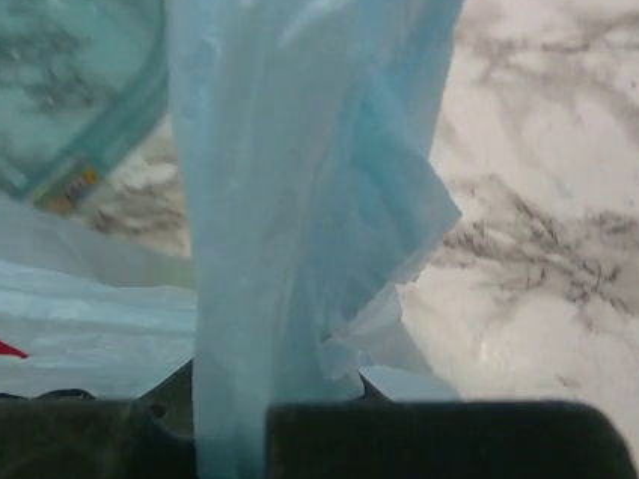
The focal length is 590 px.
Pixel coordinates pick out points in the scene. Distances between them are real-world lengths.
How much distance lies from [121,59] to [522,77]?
27.0 centimetres

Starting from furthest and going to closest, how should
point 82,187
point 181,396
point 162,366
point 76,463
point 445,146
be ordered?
point 445,146
point 82,187
point 162,366
point 181,396
point 76,463

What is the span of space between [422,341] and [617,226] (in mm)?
139

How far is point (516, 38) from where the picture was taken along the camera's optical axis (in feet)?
1.29

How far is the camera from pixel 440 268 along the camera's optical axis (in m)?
0.36

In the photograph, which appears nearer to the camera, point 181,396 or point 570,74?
point 181,396

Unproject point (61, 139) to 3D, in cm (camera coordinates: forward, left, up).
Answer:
(38.6, 17.2, 6.7)

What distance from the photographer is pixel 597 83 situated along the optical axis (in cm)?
38.5

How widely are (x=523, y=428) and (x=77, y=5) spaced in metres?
0.46

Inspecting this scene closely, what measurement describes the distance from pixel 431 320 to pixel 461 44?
0.608ft

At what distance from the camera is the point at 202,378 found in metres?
0.09

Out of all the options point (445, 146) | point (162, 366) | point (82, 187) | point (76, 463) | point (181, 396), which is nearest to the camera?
point (76, 463)

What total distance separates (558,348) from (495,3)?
0.759 ft

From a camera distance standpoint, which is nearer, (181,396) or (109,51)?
(181,396)

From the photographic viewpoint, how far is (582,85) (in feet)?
1.26

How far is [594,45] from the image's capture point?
391 mm

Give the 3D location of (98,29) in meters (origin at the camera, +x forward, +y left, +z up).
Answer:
(0.405, 0.155, 0.147)

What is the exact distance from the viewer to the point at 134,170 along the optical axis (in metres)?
0.38

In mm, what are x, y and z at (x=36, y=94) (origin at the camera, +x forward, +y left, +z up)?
(394, 193, 99)

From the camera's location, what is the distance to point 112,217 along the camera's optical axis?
37.3 centimetres

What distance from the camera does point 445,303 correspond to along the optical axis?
0.35 metres

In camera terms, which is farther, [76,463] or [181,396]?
[181,396]

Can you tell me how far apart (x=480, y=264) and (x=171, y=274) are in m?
0.19
